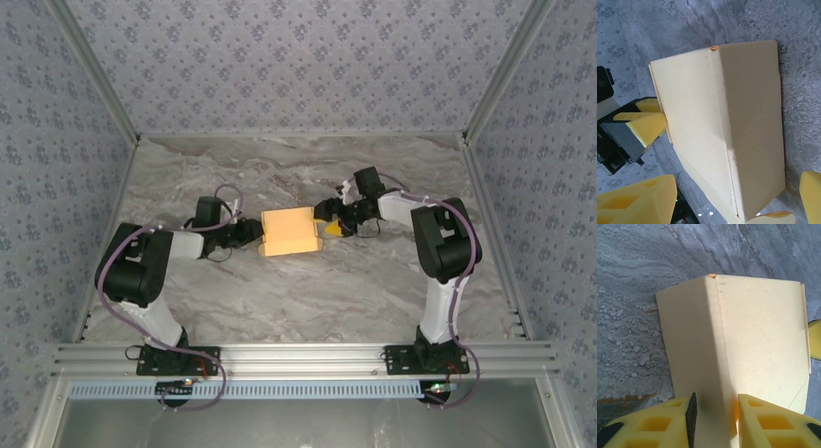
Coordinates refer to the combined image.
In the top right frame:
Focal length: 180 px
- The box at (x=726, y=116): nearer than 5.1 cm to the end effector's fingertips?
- Yes
